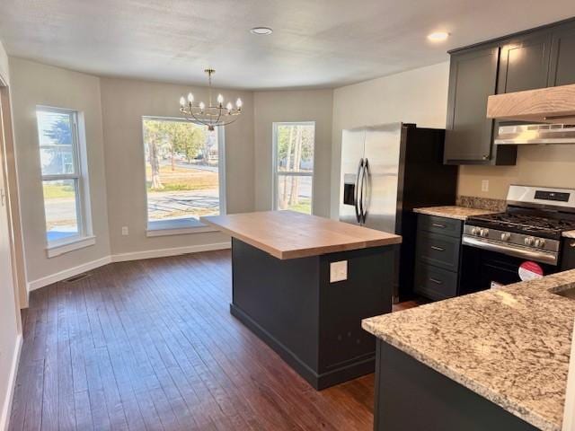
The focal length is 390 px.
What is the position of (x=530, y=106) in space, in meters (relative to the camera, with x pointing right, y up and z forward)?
(0.47, 0.21, 0.75)

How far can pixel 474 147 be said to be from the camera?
365 cm

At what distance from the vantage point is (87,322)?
344 centimetres

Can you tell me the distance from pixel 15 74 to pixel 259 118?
10.3ft

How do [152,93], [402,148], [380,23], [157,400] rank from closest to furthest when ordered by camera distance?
[157,400]
[380,23]
[402,148]
[152,93]

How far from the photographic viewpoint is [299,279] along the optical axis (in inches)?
103

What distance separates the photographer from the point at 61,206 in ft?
15.6

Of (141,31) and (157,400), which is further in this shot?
(141,31)

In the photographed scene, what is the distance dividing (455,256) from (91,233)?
432cm

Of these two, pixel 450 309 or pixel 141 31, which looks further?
pixel 141 31

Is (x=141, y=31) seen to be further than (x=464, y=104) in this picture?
No

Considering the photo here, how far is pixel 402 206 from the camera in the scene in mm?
3760

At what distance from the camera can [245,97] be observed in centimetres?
601

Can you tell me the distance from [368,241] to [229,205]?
3.99m

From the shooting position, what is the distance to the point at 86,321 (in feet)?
11.3

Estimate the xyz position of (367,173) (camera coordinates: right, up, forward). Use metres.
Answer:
(0.83, 0.44, 4.09)

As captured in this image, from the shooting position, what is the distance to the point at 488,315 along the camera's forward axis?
1.24 m

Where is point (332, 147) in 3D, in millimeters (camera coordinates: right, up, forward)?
(681, 1018, 5863)

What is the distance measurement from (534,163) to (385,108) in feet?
6.44

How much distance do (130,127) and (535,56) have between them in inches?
183

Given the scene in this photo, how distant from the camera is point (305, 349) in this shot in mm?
2605

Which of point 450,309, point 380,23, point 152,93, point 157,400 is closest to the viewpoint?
point 450,309

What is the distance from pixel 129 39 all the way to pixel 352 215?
2.74 meters
